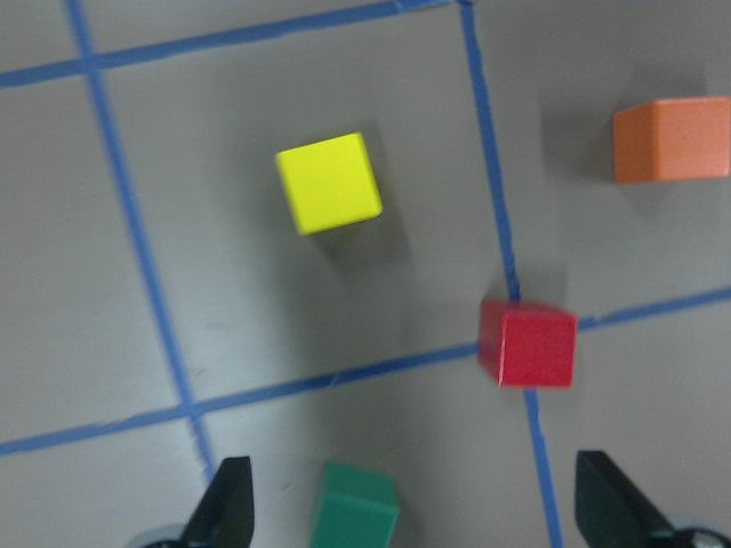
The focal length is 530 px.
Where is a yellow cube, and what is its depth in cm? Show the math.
Position in the image: (328, 179)
Endpoints: (286, 195), (371, 173)
Size in the image = sqrt((371 - 286)**2 + (195 - 173)**2) = 88 px
Real size ~ 5.1 cm
Depth = focal length * real size / size in the image = 530 * 5.1 / 88 = 30.7 cm
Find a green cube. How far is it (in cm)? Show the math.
Position in the image: (356, 514)
Endpoints: (318, 504), (397, 517)
Size in the image = sqrt((397 - 318)**2 + (517 - 504)**2) = 80 px
Real size ~ 5.1 cm
Depth = focal length * real size / size in the image = 530 * 5.1 / 80 = 33.8 cm
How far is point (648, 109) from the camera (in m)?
0.32
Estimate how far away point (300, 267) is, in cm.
36.4
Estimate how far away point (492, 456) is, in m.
0.39
